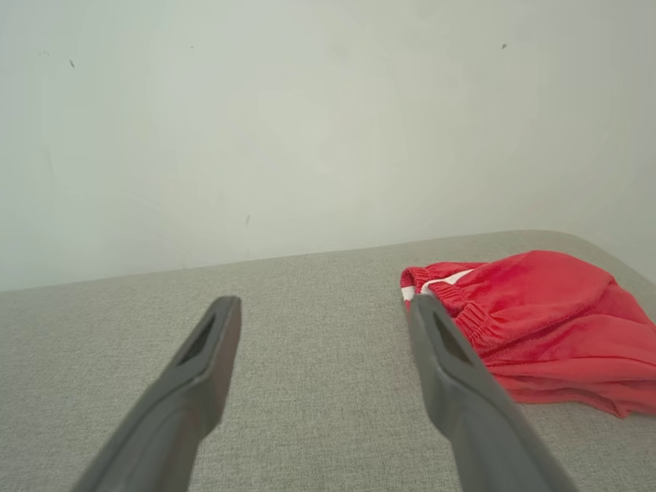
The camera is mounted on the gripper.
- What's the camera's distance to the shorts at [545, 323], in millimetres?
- Approximately 257 mm.
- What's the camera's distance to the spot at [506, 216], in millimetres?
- Approximately 641 mm.
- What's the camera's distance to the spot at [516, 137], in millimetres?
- Approximately 595 mm.
